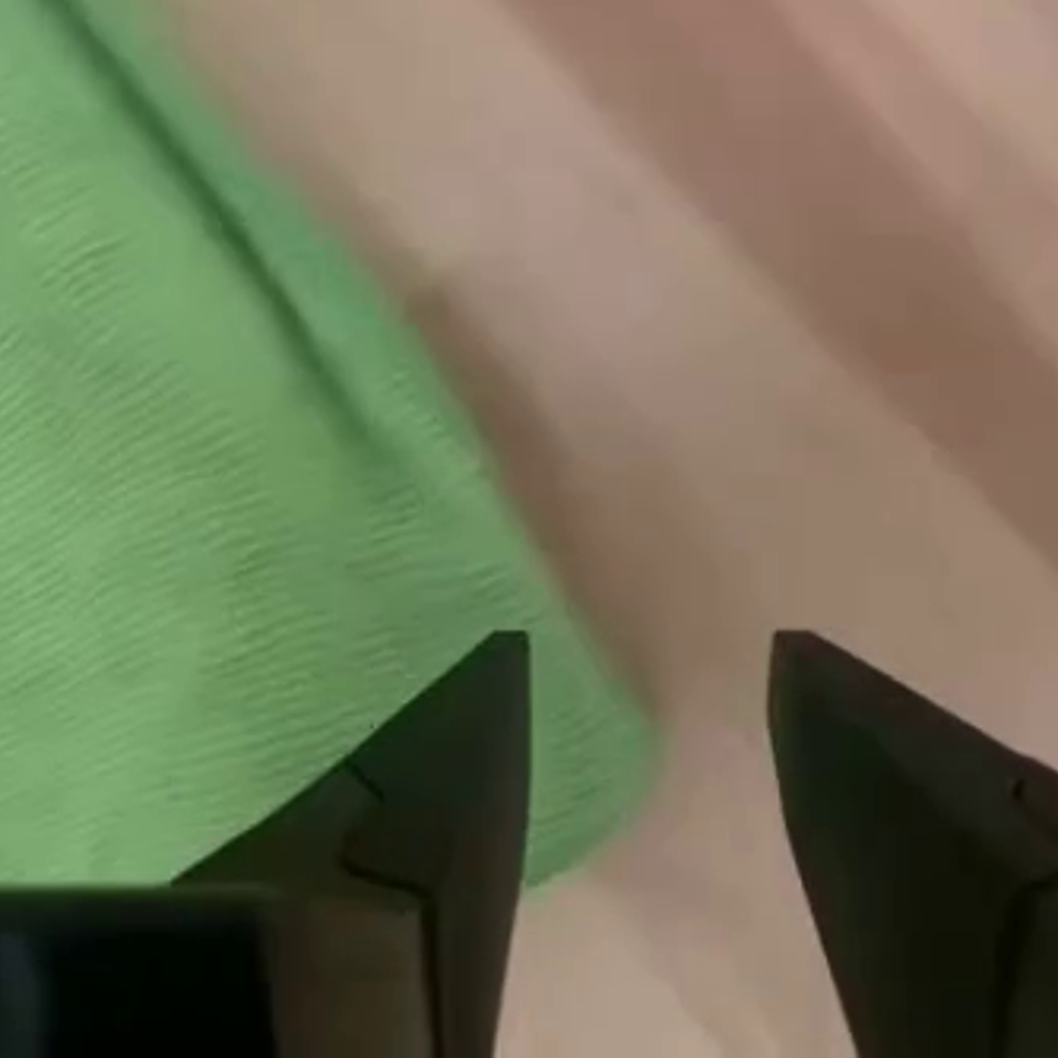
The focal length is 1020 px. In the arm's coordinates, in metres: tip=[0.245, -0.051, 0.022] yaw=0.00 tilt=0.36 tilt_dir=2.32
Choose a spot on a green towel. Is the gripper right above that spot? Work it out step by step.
Green towel: pixel (45, 536)
Going straight down, the gripper lands at: (711, 600)
Offset right in the picture ≈ -0.098 m
Offset up in the picture ≈ 0.008 m
Picture right, in the arm's axes = (cos(yaw), sin(yaw)) = (cos(0.00), sin(0.00)) = (1.000, 0.000)
Picture up, in the arm's axes = (-sin(yaw), cos(yaw)) = (0.000, 1.000)
Move = offset right · picture right + offset up · picture up = -0.098 · (1.000, 0.000) + 0.008 · (0.000, 1.000) = (-0.098, 0.008) m
Goal = tip + move = (0.245, -0.051) + (-0.098, 0.008) = (0.147, -0.043) m
Distance to move = √((-0.098)² + 0.008²) = 0.098 m
Lined up (within 0.02 m)? 0.098 ≥ 0.02, so no
